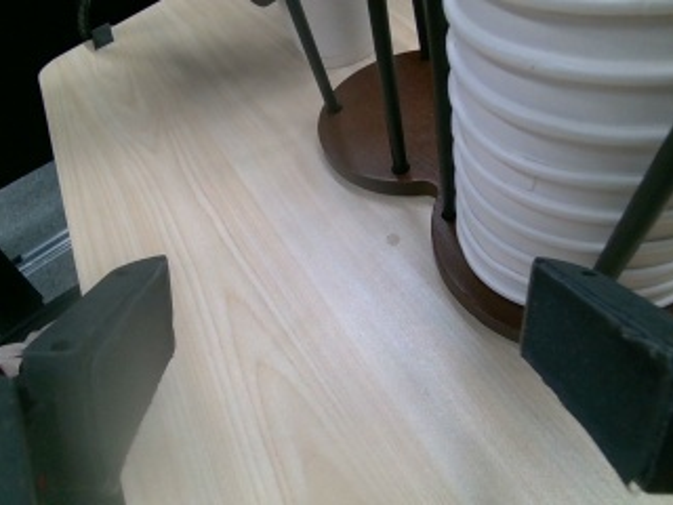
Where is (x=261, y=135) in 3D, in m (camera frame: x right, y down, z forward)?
(-0.047, -0.073, 0.283)

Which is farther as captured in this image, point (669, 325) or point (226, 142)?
point (226, 142)

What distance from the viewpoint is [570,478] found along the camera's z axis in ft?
0.48

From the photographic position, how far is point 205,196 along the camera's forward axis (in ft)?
0.86

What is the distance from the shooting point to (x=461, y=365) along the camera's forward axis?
0.17 meters

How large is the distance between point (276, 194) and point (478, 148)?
0.14m

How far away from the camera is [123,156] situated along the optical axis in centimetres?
30.9

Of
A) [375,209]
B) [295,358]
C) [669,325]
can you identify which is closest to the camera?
[669,325]

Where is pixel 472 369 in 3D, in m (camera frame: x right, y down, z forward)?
(0.050, 0.043, 0.172)

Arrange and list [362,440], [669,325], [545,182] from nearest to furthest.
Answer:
[669,325]
[545,182]
[362,440]

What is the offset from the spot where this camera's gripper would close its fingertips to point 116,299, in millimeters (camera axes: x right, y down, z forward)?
(-39, 2, -36)

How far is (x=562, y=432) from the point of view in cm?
15.4

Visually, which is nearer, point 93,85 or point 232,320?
point 232,320

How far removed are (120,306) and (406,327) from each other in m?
0.13

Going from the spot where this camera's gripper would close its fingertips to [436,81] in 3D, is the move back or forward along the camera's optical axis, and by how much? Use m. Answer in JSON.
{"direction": "forward", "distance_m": 0.039}

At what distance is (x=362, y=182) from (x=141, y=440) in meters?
0.15

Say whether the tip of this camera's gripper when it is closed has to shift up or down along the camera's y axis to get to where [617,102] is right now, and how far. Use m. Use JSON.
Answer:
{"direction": "up", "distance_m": 0.036}

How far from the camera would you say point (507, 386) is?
0.17 metres

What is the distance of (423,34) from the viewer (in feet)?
0.84

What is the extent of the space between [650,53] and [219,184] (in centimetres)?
22.1

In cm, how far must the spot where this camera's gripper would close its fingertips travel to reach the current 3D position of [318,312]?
9.2

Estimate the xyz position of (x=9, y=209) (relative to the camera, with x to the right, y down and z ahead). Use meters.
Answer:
(-1.075, -0.142, 1.425)

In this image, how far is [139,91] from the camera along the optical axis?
35.7 cm

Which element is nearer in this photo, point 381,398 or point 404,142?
point 381,398

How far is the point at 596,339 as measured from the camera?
0.257ft

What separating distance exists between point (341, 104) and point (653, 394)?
22.5 centimetres

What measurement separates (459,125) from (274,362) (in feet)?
0.39
